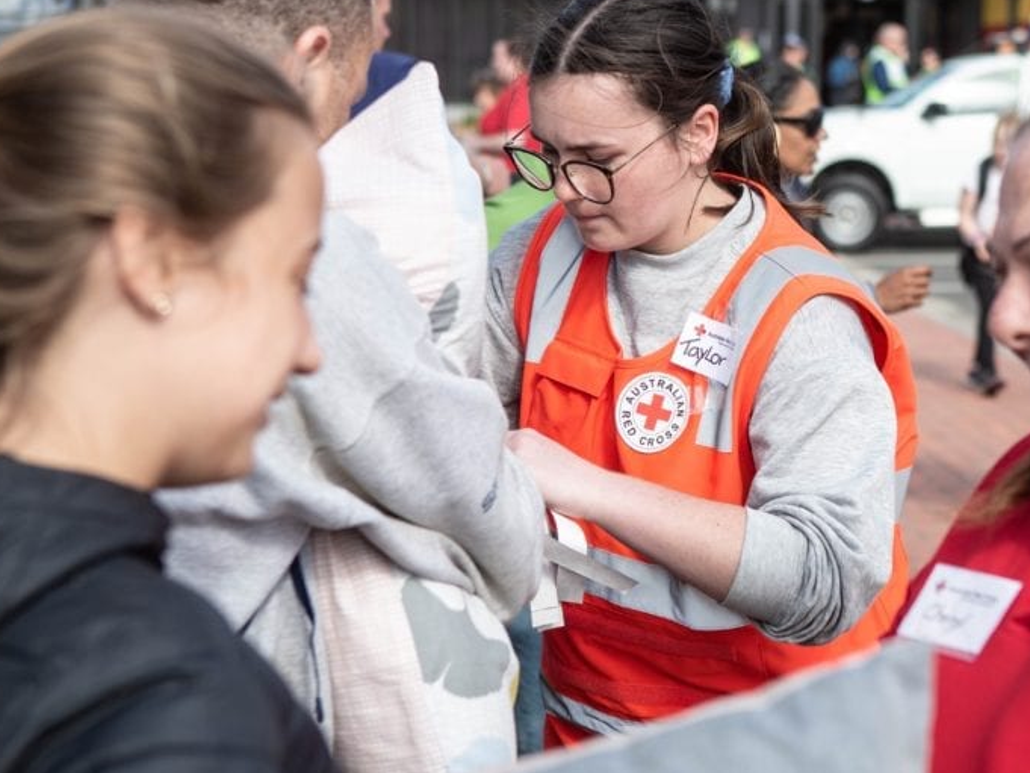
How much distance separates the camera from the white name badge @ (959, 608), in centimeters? 187.9 centimeters.
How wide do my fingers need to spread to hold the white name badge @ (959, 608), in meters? 0.103 meters.
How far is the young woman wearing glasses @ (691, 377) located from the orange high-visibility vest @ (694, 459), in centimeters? 7.4 centimeters.
